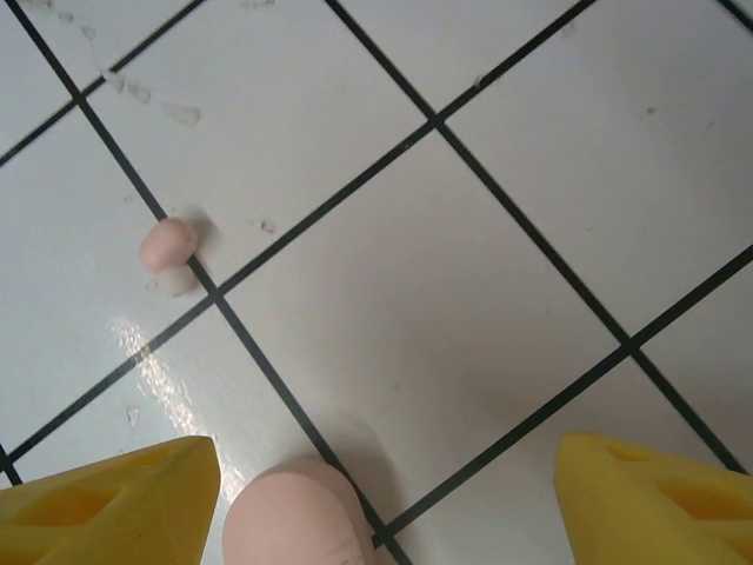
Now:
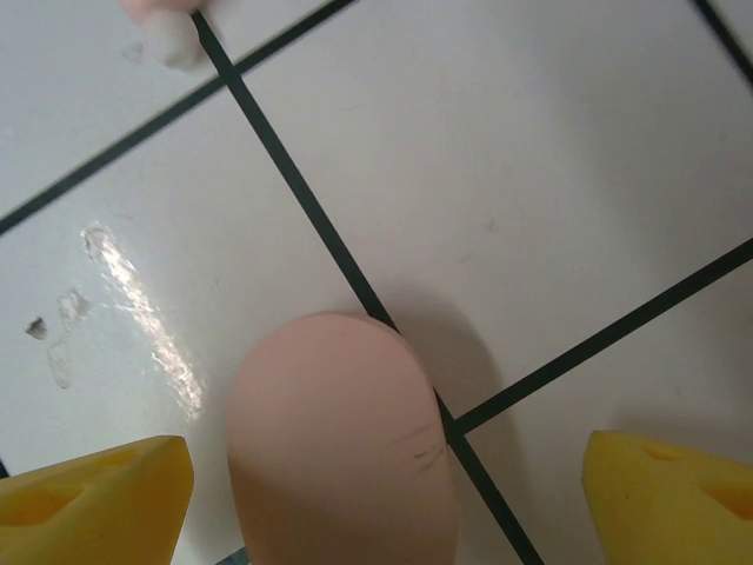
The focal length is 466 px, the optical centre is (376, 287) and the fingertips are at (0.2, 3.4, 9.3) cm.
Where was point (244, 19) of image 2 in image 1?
[223, 257]
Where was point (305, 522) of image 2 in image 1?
out of view
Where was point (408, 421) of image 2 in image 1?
[336, 540]
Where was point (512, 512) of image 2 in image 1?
out of view
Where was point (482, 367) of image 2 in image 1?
[398, 487]
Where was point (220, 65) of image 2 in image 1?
[209, 287]
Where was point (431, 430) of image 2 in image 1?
[351, 545]
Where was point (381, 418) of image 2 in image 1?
[320, 539]
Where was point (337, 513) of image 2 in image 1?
out of view
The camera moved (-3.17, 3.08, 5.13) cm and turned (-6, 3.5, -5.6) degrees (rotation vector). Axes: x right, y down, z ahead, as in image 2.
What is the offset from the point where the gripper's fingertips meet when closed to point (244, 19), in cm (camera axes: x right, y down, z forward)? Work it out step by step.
Match in image 1: (223, 257)
Lens distortion: small
Corrected for the turn = (223, 257) rotated by (6, -3.5, 5.6) degrees = (195, 189)
Shift in y = 189 − 19 = 170 px
Pixels from centre = 189 − 287 = -98 px
Depth = (focal length × move down − pixels from centre × move ahead) / shift = (466 × 3.08 − (-98) × 5.13) / 170 = (1435.28 − (-502.74)) / 170 = 1938.02 / 170 = 11.4 cm
Right of the camera = (x − centre x) × depth / focal length = (244 − 376) × 11.4 / 466 = -3.2 cm
Down from the camera = (y − centre y) × depth / focal length = (19 − 287) × 11.4 / 466 = -6.6 cm
Offset = (right, down, depth) − fingertips = (-3.2, -6.6, 11.4) − (0.2, 3.4, 9.3) = (-3.4, -10.0, 2.1) cm
Between the fingers? no
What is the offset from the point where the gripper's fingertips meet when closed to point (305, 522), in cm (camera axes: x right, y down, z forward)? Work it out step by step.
Match in image 1: out of view, so can't triangulate
Estimated depth ≈ 8.7 cm
Right of the camera = (x − centre x) × depth / focal length = (305 − 376) × 8.7 / 466 = -1.3 cm
Down from the camera = (y − centre y) × depth / focal length = (522 − 287) × 8.7 / 466 = 4.4 cm
Offset = (right, down, depth) − fingertips = (-1.3, 4.4, 8.7) − (0.2, 3.4, 9.3) = (-1.5, 1.0, -0.6) cm
Between the fingers? yes
